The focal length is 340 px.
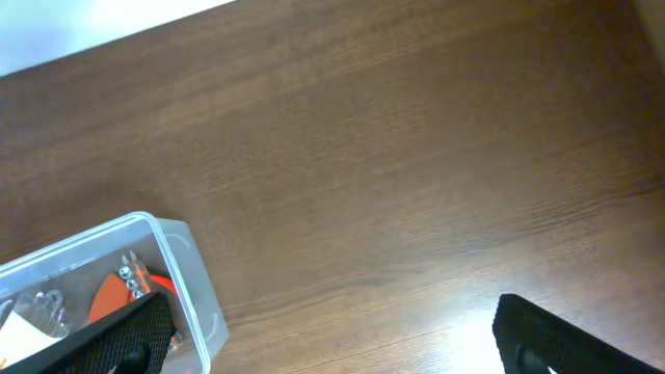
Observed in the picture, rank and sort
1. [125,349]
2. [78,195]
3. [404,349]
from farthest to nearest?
[78,195] → [404,349] → [125,349]

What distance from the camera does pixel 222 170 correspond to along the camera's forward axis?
442 mm

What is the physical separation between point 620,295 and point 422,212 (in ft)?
0.864

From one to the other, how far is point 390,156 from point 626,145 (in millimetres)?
302

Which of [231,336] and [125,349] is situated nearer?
[125,349]

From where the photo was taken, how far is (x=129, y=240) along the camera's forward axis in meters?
0.429

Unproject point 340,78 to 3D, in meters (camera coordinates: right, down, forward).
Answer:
(0.014, -0.143, 0.447)

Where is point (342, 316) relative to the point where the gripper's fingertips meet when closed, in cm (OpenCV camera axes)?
(1.6, 12.8, 32.7)

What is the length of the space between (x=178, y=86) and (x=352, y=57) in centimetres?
23.8

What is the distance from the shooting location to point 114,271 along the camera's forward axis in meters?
0.434

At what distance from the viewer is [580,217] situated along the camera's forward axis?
0.422 metres

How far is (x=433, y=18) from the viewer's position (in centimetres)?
44.9

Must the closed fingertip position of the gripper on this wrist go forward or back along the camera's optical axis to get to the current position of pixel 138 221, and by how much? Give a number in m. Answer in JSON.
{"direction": "forward", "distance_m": 0.257}

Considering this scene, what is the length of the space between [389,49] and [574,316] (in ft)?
1.348

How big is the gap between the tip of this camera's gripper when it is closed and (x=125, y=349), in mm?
50

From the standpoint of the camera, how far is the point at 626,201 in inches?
16.61

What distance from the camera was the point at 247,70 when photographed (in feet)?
1.483

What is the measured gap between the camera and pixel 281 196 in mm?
436

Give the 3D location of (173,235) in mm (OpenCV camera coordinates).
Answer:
(-175, 55, 375)

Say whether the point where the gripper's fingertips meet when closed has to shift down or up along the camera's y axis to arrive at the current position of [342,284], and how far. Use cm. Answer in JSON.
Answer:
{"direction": "down", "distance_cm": 8.9}

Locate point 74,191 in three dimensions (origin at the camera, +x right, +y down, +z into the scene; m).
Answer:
(-0.341, 0.008, 0.446)

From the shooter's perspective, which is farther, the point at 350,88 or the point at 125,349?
the point at 350,88

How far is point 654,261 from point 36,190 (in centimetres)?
80.1

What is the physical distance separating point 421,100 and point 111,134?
0.416m

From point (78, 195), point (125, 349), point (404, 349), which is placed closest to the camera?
point (125, 349)

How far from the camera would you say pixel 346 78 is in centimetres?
44.6
